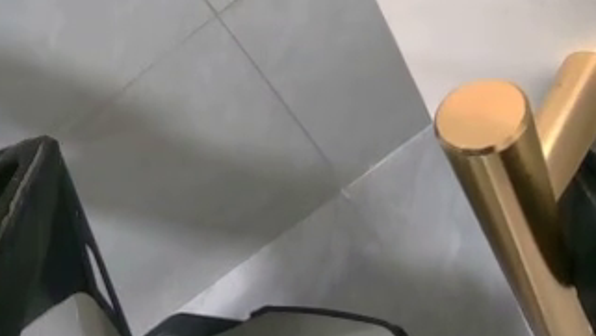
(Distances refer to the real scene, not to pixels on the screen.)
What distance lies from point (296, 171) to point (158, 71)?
26.8 centimetres

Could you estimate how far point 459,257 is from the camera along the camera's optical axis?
804 mm

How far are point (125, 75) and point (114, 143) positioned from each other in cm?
10.0

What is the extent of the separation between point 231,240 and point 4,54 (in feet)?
1.44

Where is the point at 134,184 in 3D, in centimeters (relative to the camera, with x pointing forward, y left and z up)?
(78.0, 21.4, -2.2)

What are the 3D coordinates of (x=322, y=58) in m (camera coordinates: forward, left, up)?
(0.750, -0.028, 0.134)

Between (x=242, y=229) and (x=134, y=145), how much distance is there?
0.24 meters

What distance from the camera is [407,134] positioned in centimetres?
89.9

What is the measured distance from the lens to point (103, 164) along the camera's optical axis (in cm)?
74.1

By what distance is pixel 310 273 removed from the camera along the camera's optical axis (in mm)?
901

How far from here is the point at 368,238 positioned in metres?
0.88

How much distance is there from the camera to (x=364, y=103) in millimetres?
825

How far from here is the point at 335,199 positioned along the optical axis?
3.064 ft

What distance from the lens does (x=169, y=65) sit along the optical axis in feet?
2.22

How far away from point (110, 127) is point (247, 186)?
0.22 m

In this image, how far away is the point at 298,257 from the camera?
92.3 cm

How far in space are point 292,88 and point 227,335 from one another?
12.85 inches

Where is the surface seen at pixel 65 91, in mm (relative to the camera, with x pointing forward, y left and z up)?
(655, 257, 84)
